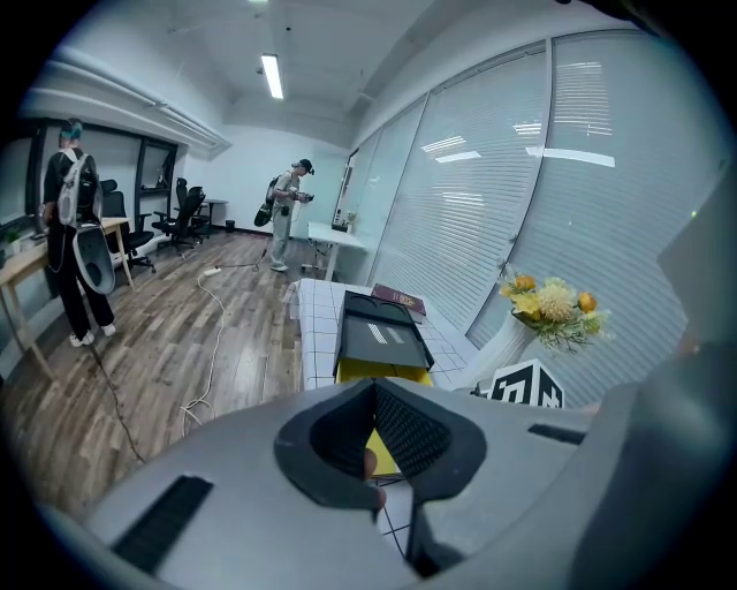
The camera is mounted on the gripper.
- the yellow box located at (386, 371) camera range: 374mm.
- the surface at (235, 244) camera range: 2759mm.
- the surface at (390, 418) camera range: 81mm.
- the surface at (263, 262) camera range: 2493mm.
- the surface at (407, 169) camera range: 1248mm.
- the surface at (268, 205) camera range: 2080mm.
